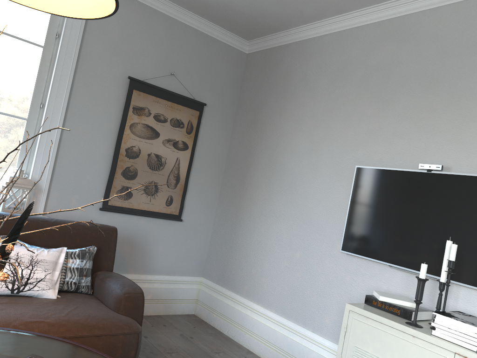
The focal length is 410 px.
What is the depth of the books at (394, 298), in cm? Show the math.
Endpoints: (373, 294), (415, 303)
Physical size ≈ 23.8 cm
Size in pixels = √((415 − 373)² + (303 − 294)²) = 43 px
Distance from the camera = focal length × physical size / size in pixels = 410 × 23.8 / 43 = 226.9 cm
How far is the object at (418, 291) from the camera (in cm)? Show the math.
Endpoints: (422, 263), (414, 326)
Physical size ≈ 31.1 cm
Size in pixels = √((422 − 414)² + (326 − 263)²) = 64 px
Distance from the camera = focal length × physical size / size in pixels = 410 × 31.1 / 64 = 199.2 cm
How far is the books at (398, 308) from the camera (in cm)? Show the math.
Endpoints: (364, 301), (431, 318)
Physical size ≈ 37.5 cm
Size in pixels = √((431 − 364)² + (318 − 301)²) = 69 px
Distance from the camera = focal length × physical size / size in pixels = 410 × 37.5 / 69 = 222.8 cm
